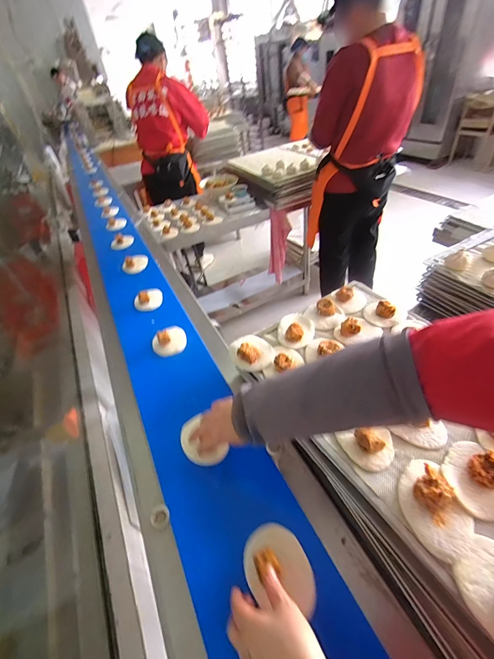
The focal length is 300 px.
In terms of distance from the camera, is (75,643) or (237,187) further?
(237,187)

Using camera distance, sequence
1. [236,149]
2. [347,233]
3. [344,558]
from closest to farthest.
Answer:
1. [344,558]
2. [347,233]
3. [236,149]

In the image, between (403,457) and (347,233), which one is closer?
(403,457)

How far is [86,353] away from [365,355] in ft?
4.715

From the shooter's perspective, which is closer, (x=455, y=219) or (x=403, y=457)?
(x=403, y=457)

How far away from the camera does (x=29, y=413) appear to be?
49.31 inches

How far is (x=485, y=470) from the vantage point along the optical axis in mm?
413

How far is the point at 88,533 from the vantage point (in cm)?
91.0

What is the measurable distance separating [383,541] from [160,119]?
7.136ft

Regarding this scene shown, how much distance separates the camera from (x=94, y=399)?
127.8 cm

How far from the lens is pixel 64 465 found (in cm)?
104.5

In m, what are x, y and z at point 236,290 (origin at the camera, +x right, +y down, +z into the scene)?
(-0.070, -0.284, 2.130)

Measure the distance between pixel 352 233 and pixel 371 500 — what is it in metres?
1.521

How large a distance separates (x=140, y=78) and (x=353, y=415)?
7.841 ft

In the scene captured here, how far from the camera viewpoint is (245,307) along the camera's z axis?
2.057 meters

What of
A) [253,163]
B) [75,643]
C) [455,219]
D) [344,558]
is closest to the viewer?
[344,558]

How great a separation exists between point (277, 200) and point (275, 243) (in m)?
0.233

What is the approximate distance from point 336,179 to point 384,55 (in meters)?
0.440

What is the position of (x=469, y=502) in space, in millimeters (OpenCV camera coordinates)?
(304, 236, 402)

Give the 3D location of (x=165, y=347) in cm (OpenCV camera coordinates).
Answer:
(-21.6, 4.6, 78.8)

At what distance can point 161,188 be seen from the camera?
2.110 metres

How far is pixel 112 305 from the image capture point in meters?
0.976

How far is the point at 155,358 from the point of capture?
79.4cm
